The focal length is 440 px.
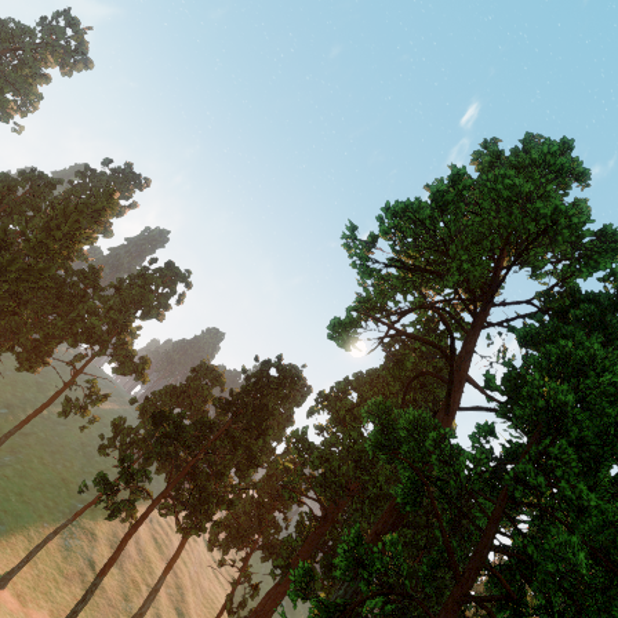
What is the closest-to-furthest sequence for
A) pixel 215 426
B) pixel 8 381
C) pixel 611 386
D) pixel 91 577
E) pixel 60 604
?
pixel 611 386, pixel 215 426, pixel 60 604, pixel 91 577, pixel 8 381

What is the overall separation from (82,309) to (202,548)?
5068 cm

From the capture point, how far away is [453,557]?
1448 cm

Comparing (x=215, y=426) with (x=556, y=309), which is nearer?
(x=556, y=309)

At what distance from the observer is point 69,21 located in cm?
7422

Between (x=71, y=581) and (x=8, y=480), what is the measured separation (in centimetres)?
1445

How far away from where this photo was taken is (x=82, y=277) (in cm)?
5090

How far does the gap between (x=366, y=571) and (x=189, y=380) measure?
111ft

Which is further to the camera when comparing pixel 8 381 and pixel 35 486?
pixel 8 381

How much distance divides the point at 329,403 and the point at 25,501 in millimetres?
38619

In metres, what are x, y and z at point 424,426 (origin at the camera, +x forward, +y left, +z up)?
(16.64, -4.37, -4.34)

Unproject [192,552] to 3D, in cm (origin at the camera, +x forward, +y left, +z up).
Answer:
(7363, 1804, -3806)

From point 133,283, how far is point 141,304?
10.4 ft

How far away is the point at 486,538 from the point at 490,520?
71 centimetres

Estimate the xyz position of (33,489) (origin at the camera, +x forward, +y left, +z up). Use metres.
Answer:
(55.54, 32.26, -20.98)

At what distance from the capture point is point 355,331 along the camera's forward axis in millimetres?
29180

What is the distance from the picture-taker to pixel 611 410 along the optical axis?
14.4m

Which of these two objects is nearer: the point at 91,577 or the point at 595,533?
the point at 595,533

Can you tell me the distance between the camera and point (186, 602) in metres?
60.6

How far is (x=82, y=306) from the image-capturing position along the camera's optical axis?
5001 centimetres

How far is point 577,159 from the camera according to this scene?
101 feet

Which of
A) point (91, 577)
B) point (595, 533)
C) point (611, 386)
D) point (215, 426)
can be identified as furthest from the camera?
point (91, 577)

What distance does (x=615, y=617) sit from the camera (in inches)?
516
